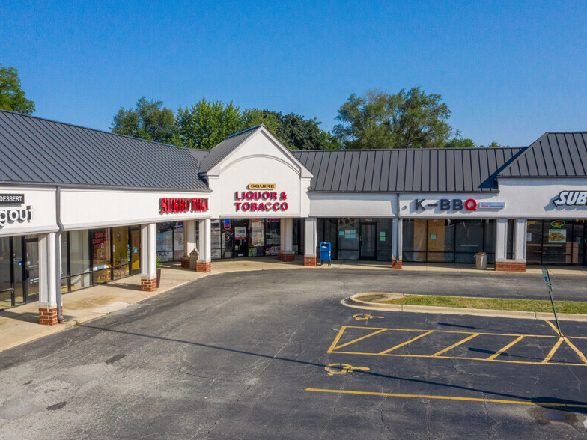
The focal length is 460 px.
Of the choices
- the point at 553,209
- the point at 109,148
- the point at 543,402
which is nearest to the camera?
the point at 543,402

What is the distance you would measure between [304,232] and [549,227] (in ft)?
50.9

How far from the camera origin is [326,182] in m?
29.0

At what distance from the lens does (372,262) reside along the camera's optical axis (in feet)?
99.2

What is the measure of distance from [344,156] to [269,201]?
21.5 feet

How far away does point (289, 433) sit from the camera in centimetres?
847

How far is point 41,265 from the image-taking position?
49.1ft

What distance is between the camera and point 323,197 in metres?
28.3

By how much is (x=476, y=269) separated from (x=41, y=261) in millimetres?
22828

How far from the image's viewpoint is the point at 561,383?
10.8m

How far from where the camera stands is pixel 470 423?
29.5 ft

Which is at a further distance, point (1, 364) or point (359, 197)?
point (359, 197)

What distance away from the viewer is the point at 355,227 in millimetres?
30725

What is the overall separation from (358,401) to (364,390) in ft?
1.97

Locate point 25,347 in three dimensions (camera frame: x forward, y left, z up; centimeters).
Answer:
(1296, 771, -367)

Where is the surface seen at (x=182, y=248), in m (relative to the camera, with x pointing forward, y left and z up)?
(29.83, 7.28, -1.84)

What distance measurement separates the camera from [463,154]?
29.4 metres

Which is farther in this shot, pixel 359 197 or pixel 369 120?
pixel 369 120

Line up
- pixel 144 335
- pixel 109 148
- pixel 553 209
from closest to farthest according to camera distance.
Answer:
pixel 144 335 → pixel 109 148 → pixel 553 209

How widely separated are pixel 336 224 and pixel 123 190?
51.4 feet

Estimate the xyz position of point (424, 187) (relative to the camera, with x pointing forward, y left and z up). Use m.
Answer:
(27.69, -7.86, 1.95)

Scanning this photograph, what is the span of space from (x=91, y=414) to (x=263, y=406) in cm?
347
